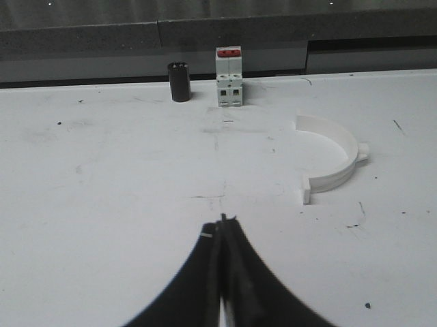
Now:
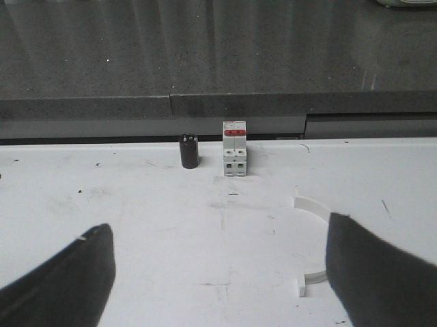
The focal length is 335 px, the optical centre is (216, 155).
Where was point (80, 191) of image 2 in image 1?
[59, 123]
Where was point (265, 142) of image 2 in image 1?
[263, 78]
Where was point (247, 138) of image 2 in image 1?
[244, 77]
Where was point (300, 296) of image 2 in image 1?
[305, 203]
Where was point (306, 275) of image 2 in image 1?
[311, 180]
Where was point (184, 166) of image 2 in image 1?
[174, 100]
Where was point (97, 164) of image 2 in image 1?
[80, 101]
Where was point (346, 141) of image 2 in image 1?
[351, 74]
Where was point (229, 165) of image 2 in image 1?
[224, 92]
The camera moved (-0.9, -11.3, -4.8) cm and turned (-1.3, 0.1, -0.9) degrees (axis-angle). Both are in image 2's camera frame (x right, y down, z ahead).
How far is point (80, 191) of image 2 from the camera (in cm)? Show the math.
Same point in image 1: (59, 123)
Lens distortion: small
Corrected for the turn = (59, 123) rotated by (1.3, -0.1, 0.9) degrees = (58, 113)
Parallax in y = 113 − 191 = -78 px
Pixels from centre = 113 − 155 = -42 px
Depth = (focal length × move down − pixels from centre × move ahead) ÷ parallax = (335 × (-11.3) − (-42) × (-4.8)) ÷ (-78) = (-3785.5 − 201.6) ÷ (-78) = -3987.1 ÷ (-78) = 51.1 cm
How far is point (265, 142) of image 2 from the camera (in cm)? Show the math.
Same point in image 1: (263, 78)
Lens distortion: small
Corrected for the turn = (263, 78) rotated by (1.3, -0.1, 0.9) degrees = (264, 71)
Parallax in y = 71 − 142 = -71 px
Pixels from centre = 71 − 155 = -84 px
Depth = (focal length × move down − pixels from centre × move ahead) ÷ parallax = (335 × (-11.3) − (-84) × (-4.8)) ÷ (-71) = (-3785.5 − 403.2) ÷ (-71) = -4188.7 ÷ (-71) = 59.0 cm
